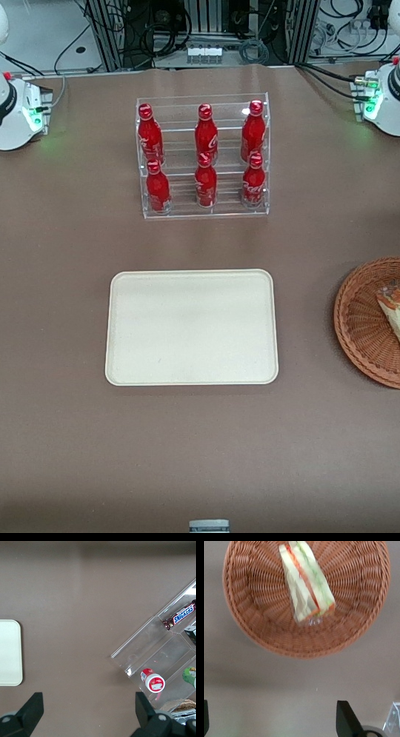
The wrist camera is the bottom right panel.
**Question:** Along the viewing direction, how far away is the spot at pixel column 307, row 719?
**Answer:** 59.7 centimetres

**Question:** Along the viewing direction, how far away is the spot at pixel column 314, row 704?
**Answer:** 57.4 centimetres

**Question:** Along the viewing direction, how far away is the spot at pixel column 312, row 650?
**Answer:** 44.7 centimetres

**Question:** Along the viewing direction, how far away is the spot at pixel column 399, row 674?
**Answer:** 54.2 centimetres

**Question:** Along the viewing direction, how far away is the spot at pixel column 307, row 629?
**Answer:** 46.6 centimetres

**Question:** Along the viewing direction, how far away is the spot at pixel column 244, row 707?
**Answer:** 57.1 centimetres

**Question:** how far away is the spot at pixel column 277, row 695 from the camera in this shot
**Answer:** 55.8 centimetres

